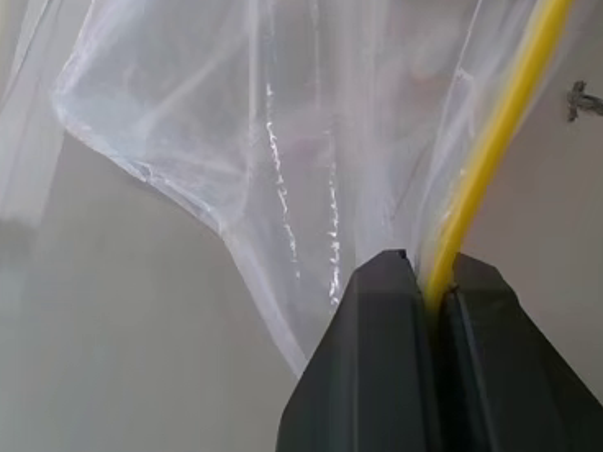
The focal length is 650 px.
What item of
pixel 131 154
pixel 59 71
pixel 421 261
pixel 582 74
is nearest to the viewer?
pixel 421 261

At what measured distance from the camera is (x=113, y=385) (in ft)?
0.610

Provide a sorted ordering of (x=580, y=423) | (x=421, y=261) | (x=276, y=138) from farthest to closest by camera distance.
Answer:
(x=276, y=138), (x=421, y=261), (x=580, y=423)

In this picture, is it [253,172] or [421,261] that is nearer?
[421,261]

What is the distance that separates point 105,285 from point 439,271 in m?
0.138

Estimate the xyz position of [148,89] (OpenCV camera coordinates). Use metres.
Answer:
(-0.046, -0.041, 0.198)

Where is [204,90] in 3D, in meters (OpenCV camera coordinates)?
(-0.027, -0.037, 0.182)

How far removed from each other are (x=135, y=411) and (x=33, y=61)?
15.8cm

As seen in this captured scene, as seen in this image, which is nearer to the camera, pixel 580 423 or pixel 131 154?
pixel 580 423

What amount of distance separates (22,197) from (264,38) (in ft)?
0.418

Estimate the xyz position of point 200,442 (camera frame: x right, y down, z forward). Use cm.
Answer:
(-2.4, 5.2, 15.6)

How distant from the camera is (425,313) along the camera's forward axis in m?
0.081

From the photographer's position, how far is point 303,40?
0.165 m

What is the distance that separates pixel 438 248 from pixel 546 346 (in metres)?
0.021

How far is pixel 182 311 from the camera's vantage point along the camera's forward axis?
0.170m

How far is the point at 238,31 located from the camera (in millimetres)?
180

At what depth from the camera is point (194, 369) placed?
0.163 metres

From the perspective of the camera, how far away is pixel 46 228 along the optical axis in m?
0.232

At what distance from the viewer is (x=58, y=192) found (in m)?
0.230

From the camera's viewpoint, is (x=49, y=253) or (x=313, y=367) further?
(x=49, y=253)

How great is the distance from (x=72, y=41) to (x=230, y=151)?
11.1cm

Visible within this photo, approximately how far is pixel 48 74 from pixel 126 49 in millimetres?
62

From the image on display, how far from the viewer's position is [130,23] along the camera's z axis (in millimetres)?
209
